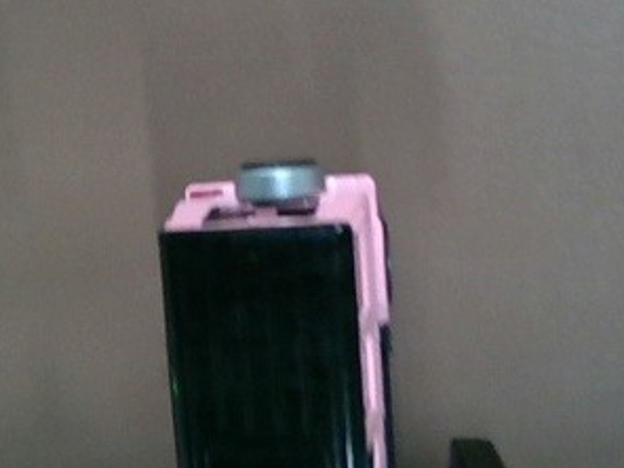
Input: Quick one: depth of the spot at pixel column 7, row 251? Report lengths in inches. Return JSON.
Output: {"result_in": 8.6}
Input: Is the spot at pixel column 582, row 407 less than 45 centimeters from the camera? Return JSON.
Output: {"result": true}
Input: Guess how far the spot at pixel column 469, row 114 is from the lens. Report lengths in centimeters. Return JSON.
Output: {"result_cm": 20.2}
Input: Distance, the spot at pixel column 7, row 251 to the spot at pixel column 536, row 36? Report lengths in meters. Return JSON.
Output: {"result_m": 0.149}
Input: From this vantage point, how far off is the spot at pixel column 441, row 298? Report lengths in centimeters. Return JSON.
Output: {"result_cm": 21.0}
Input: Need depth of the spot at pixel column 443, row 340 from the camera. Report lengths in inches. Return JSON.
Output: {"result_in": 8.3}
